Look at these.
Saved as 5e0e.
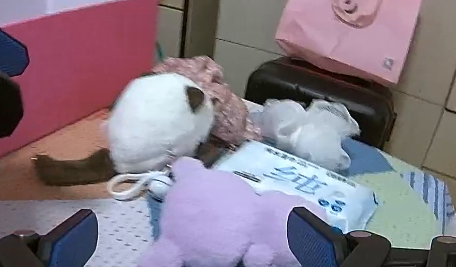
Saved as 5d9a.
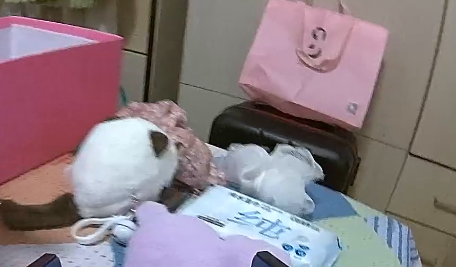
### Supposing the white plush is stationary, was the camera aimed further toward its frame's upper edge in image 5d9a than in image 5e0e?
yes

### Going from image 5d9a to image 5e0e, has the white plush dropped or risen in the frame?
risen

